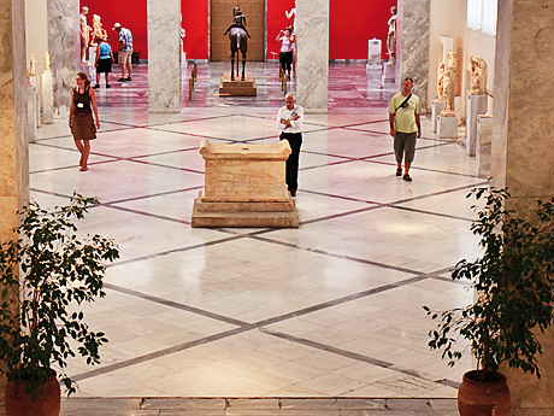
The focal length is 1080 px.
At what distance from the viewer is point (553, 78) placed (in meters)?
7.26

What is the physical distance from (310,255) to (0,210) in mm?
5288

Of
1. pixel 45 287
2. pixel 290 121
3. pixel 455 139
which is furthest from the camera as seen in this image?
pixel 455 139

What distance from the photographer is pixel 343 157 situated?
18.1 meters

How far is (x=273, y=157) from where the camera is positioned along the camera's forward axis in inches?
529

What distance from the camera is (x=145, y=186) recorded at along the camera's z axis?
51.4 ft

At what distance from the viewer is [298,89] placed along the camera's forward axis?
2298 cm

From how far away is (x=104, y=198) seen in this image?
14890 mm

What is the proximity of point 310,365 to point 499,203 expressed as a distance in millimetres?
2326

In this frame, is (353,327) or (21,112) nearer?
(21,112)

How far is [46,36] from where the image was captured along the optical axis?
23.0 meters

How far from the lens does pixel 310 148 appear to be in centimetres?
1894

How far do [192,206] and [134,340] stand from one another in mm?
5216

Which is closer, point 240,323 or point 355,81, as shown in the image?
point 240,323

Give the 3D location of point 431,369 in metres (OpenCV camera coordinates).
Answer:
(1.23, 1.29, 8.70)

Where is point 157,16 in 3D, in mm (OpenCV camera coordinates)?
(-2490, -3978, 22384)

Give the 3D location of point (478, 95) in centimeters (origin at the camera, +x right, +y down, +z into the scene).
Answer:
(347, -193, 1866)

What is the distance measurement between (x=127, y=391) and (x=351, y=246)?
477cm

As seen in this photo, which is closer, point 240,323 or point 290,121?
point 240,323

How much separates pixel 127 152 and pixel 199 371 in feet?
33.8

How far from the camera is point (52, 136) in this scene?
20218 millimetres

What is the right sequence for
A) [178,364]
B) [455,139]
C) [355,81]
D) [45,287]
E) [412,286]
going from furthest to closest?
[355,81] > [455,139] > [412,286] > [178,364] > [45,287]

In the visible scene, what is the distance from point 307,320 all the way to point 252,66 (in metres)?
24.5
